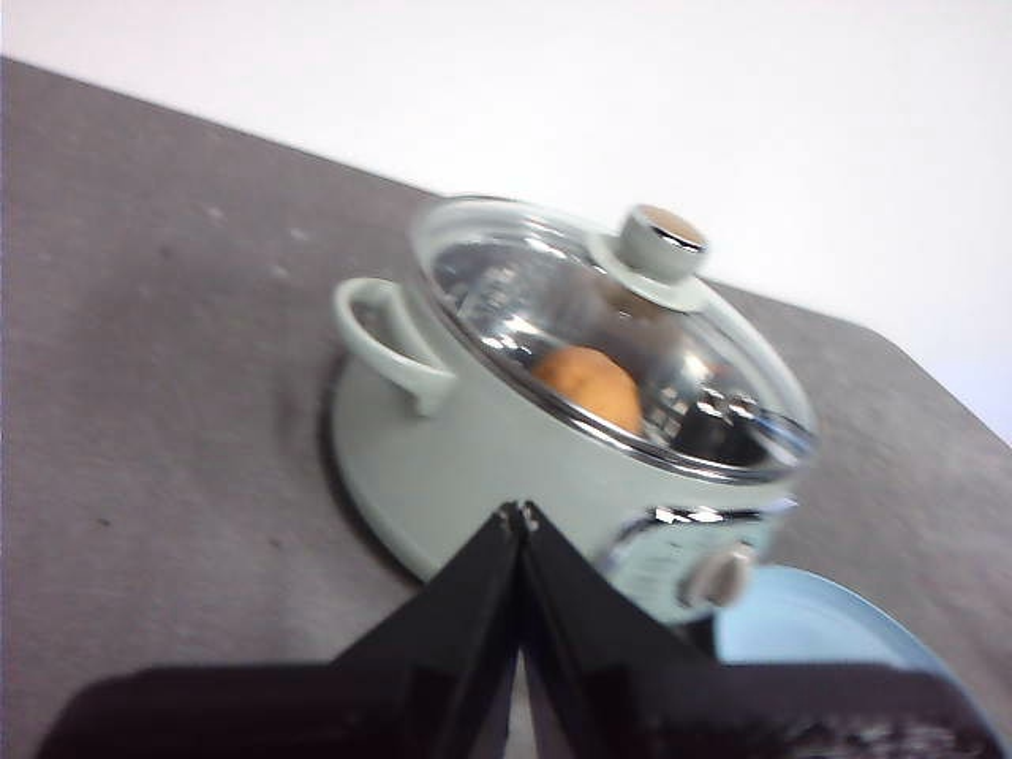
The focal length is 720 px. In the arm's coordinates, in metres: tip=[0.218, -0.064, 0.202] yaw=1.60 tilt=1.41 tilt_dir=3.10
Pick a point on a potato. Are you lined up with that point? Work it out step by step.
Potato: pixel (589, 385)
Where the gripper would land if lowered vertically: below the picture
Offset right in the picture: about 0.075 m
Offset up in the picture: about 0.220 m
Picture right, in the arm's axes = (cos(yaw), sin(yaw)) = (cos(1.60), sin(1.60)) = (-0.029, 1.000)
Picture up, in the arm's axes = (-sin(yaw), cos(yaw)) = (-1.000, -0.029)
Move = offset right * picture right + offset up * picture up = 0.075 * (-0.029, 1.000) + 0.220 * (-1.000, -0.029) = (-0.222, 0.069) m
New position = tip + move = (0.218, -0.064) + (-0.222, 0.069) = (-0.004, 0.005) m
Distance to move = sqrt((-0.222)^2 + 0.069^2) = 0.232 m
Lined up (within 0.02 m)? 0.232 >= 0.02, so no
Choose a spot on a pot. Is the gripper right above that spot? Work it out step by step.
Pot: pixel (459, 459)
Where the gripper would land if lowered vertically: below the picture
Offset right in the picture: about 0.015 m
Offset up in the picture: about 0.144 m
Picture right, in the arm's axes = (cos(yaw), sin(yaw)) = (cos(1.60), sin(1.60)) = (-0.029, 1.000)
Picture up, in the arm's axes = (-sin(yaw), cos(yaw)) = (-1.000, -0.029)
Move = offset right * picture right + offset up * picture up = 0.015 * (-0.029, 1.000) + 0.144 * (-1.000, -0.029) = (-0.144, 0.011) m
New position = tip + move = (0.218, -0.064) + (-0.144, 0.011) = (0.074, -0.053) m
Distance to move = sqrt((-0.144)^2 + 0.011^2) = 0.144 m
Lined up (within 0.02 m)? 0.144 >= 0.02, so no
